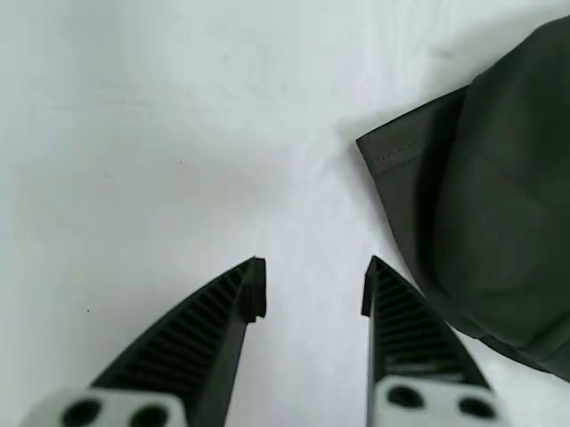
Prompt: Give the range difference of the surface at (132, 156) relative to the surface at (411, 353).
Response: 12.7 cm

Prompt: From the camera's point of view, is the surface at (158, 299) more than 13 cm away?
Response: yes

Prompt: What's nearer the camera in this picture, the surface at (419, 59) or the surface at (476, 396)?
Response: the surface at (476, 396)

